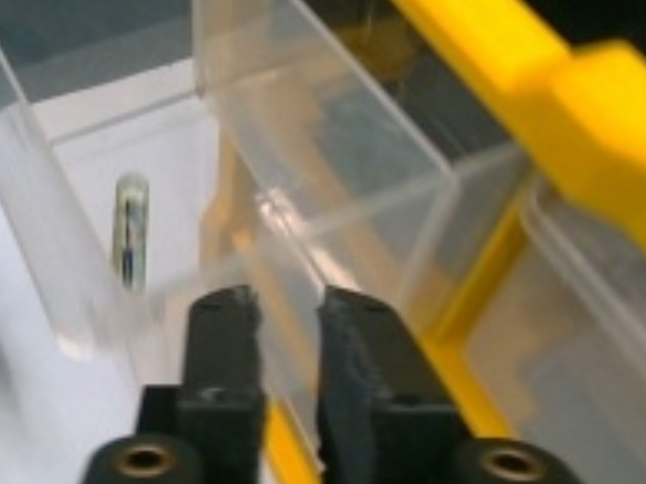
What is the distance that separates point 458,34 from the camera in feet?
0.498

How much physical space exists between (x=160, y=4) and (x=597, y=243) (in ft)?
0.497

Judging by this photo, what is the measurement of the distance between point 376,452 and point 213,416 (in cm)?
1.7

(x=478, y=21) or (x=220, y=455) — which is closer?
(x=220, y=455)

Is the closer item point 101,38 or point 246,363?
point 246,363

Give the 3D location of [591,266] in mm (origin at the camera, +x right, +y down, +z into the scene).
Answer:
(49, 5, 142)

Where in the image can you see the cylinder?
(127, 227)

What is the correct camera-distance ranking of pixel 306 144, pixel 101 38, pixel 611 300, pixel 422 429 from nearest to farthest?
pixel 422 429 → pixel 611 300 → pixel 306 144 → pixel 101 38

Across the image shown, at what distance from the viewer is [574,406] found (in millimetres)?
173

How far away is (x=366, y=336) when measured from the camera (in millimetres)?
89

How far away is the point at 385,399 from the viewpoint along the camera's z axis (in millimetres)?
75

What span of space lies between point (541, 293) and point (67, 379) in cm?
31.8

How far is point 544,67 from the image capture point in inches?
5.65

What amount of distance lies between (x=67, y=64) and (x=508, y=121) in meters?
0.143

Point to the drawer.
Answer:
(94, 94)

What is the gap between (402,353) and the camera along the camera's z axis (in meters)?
0.086

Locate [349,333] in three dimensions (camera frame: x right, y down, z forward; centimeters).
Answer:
(0.3, 1.1, 9.0)

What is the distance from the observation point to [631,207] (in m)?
0.131

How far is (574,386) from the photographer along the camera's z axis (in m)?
0.172
